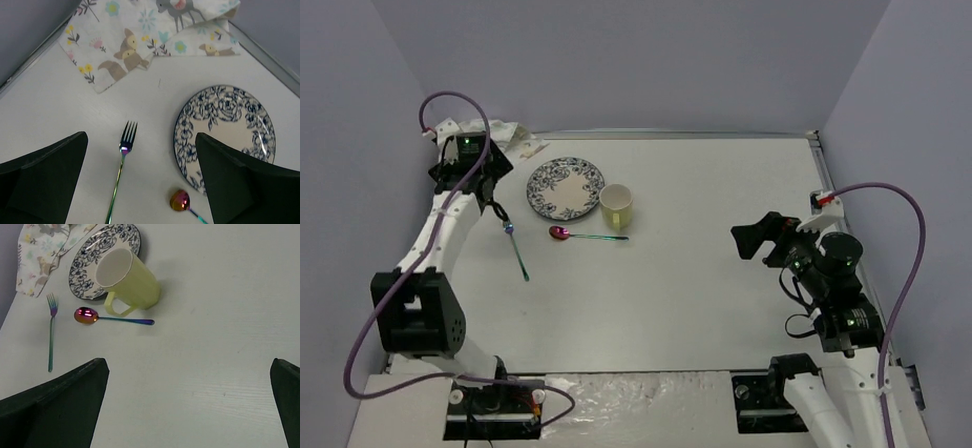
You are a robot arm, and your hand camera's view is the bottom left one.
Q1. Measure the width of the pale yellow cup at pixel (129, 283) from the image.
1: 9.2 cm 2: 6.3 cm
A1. 1

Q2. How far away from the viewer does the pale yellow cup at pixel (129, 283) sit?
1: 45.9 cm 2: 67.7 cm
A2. 1

